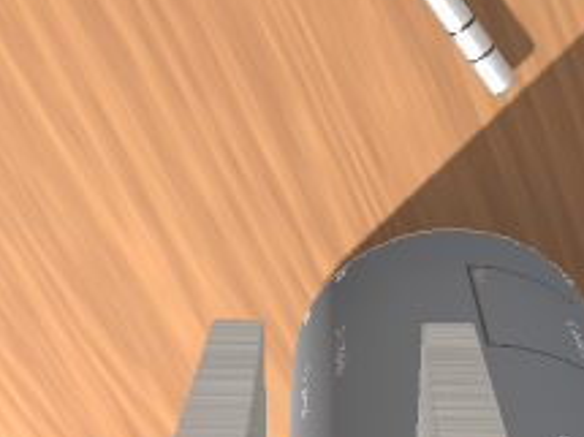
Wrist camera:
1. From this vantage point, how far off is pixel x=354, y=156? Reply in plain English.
Roughly 24.9 centimetres.
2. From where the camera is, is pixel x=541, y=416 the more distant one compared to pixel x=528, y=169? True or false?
False
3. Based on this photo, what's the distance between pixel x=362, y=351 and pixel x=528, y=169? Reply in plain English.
6.4 centimetres
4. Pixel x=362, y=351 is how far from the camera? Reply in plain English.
Estimated at 21.5 centimetres.
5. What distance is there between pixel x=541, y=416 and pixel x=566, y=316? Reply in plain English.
Looks like 4.8 centimetres.
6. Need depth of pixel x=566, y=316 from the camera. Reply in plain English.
Looks like 22.5 centimetres.
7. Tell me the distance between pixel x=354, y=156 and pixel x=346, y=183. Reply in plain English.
It's about 0.7 centimetres.
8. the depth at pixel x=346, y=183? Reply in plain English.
Roughly 25.2 centimetres from the viewpoint.
